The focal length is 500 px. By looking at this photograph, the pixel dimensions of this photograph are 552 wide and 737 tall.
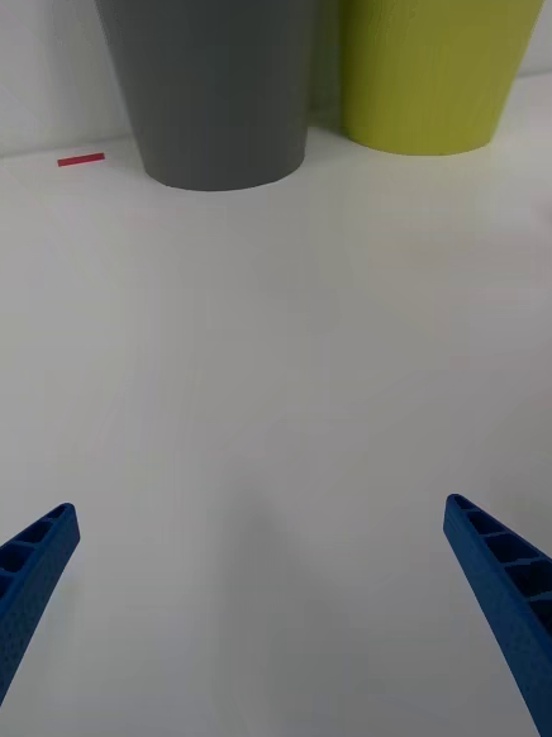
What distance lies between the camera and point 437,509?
0.207 meters

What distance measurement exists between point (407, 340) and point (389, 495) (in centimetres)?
10.7

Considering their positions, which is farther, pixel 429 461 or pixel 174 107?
pixel 174 107

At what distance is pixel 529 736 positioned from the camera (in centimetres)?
15.0

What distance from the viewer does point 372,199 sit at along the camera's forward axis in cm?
43.0

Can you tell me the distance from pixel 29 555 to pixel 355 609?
0.114m

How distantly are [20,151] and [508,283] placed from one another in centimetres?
50.8

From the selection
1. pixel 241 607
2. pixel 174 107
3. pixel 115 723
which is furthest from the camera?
pixel 174 107

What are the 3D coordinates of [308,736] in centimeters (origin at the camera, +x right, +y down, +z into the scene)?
(1.0, 11.2, 14.9)

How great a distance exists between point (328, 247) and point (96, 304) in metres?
0.170

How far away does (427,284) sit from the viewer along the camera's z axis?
33.0cm

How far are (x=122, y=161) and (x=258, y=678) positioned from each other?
494 mm

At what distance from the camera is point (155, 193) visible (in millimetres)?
448

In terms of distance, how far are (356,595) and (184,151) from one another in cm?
37.7

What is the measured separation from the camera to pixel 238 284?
33.5cm

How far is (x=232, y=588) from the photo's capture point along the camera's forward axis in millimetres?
183

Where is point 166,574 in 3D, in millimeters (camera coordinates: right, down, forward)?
(-42, 78, 187)

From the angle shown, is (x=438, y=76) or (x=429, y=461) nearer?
(x=429, y=461)

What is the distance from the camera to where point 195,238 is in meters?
0.385

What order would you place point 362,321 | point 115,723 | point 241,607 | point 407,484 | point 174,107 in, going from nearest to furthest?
point 115,723 → point 241,607 → point 407,484 → point 362,321 → point 174,107

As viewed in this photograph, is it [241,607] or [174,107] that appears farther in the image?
[174,107]

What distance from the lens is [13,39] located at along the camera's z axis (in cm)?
46.5

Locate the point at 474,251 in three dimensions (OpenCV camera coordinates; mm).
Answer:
(142, -84, 360)
